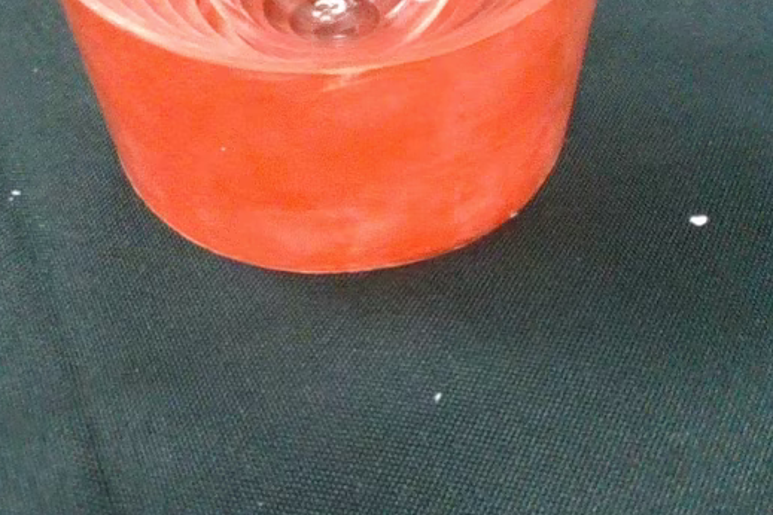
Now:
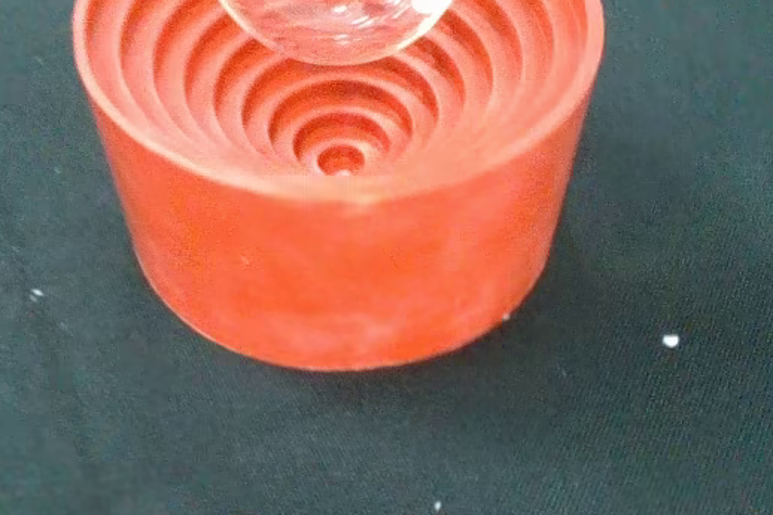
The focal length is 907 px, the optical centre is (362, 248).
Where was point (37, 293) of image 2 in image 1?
[15, 193]
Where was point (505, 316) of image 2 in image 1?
[513, 214]
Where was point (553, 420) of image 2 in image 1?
[563, 312]
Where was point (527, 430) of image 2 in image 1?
[535, 323]
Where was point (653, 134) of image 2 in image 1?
[674, 18]
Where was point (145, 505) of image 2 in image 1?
[126, 403]
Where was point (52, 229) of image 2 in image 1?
[31, 128]
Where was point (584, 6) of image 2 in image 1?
out of view
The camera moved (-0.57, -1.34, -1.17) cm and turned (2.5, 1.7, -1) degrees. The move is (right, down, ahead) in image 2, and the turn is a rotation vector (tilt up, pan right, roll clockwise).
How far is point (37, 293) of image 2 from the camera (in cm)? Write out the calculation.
In image 1: (15, 193)
Lens distortion: small
Corrected for the turn = (15, 193) rotated by (-2.5, -1.7, 1) degrees = (-15, 226)
Disparity in y = 226 − 293 = -67 px
Pixels from centre = 226 − 248 = -22 px
Depth = (focal length × move down − pixels from centre × move ahead) ÷ disparity = (907 × (-1.34) − (-22) × (-1.17)) ÷ (-67) = (-1215.38 − 25.74) ÷ (-67) = -1241.12 ÷ (-67) = 18.5 cm
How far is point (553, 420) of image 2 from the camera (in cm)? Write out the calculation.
In image 1: (563, 312)
Lens distortion: small
Corrected for the turn = (563, 312) rotated by (-2.5, -1.7, 1) degrees = (534, 355)
Disparity in y = 355 − 420 = -65 px
Pixels from centre = 355 − 248 = 107 px
Depth = (focal length × move down − pixels from centre × move ahead) ÷ disparity = (907 × (-1.34) − 107 × (-1.17)) ÷ (-65) = (-1215.38 − (-125.19)) ÷ (-65) = -1090.19 ÷ (-65) = 16.8 cm
